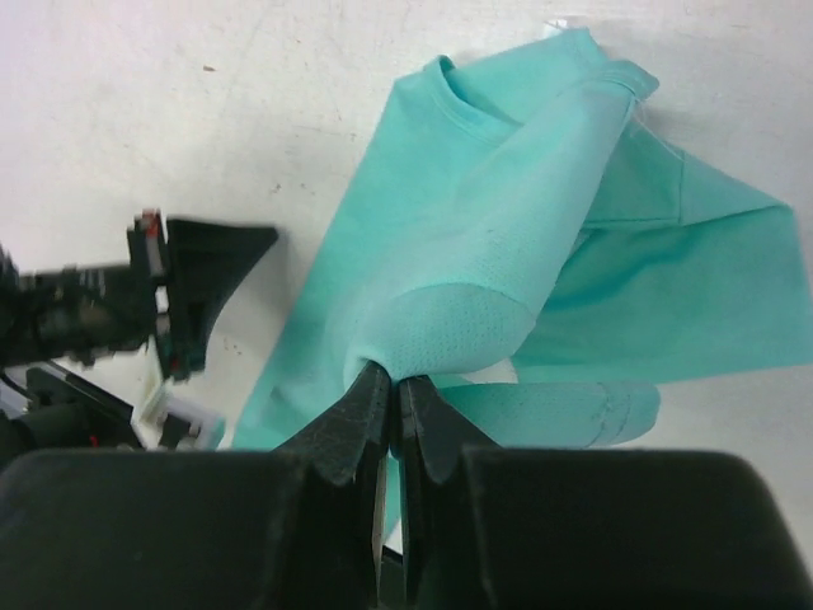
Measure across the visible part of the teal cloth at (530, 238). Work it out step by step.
Physical span ≈ 28.7 cm
Edge pixels: (326, 239), (797, 237)
Span in the image = √((797 − 326)² + (239 − 237)²) = 471 px
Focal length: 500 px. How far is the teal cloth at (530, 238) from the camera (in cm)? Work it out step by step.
Depth = focal length × physical span ÷ span in the image = 500 × 28.7 ÷ 471 = 30.5 cm
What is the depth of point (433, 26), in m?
0.312
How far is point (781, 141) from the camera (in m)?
0.247
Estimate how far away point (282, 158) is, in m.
0.383
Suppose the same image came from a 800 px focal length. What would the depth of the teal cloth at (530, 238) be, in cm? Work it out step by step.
Depth = focal length × physical span ÷ span in the image = 800 × 28.7 ÷ 471 = 48.7 cm
